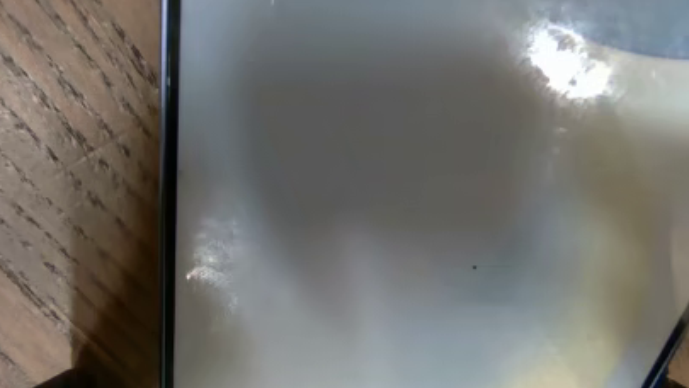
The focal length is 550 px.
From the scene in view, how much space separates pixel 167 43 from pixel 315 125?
0.021m

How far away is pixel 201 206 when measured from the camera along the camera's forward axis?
0.266 ft

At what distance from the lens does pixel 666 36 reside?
0.225ft

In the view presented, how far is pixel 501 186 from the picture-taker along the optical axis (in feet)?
0.259

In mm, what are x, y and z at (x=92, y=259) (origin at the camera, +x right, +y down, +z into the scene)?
(-38, 10, 85)

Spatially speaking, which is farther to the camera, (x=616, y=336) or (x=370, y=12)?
(x=616, y=336)

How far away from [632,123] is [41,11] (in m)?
0.078

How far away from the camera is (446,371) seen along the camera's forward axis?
0.091m

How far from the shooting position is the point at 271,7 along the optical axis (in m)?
0.069

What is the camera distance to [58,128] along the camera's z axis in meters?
0.076

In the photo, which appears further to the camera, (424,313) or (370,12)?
(424,313)

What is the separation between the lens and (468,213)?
8.1 cm

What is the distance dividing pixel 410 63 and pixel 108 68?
0.039 meters

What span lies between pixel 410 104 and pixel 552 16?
2.1 cm

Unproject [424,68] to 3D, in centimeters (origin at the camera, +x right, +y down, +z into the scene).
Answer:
(1.0, -1.6, 7.2)

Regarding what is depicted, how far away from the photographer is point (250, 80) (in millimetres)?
73

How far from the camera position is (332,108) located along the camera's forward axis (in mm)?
74

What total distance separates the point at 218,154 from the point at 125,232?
0.064 ft

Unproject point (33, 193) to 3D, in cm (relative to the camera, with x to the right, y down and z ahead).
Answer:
(-4.4, 0.0, 8.1)
